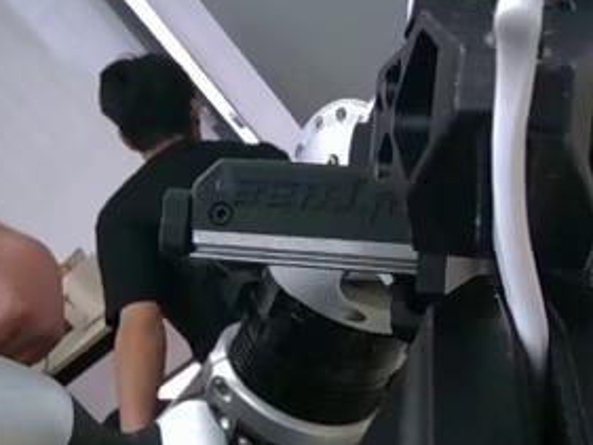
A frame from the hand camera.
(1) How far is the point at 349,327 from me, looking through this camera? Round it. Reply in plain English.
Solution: About 10 inches from the camera.
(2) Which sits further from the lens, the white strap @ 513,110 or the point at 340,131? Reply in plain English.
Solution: Probably the point at 340,131.
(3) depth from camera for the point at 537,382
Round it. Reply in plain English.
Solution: It's about 3 inches away.
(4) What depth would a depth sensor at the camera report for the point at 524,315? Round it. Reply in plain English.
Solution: I'd estimate 3 inches.
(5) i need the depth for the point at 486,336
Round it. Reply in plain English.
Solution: 3 inches or so.
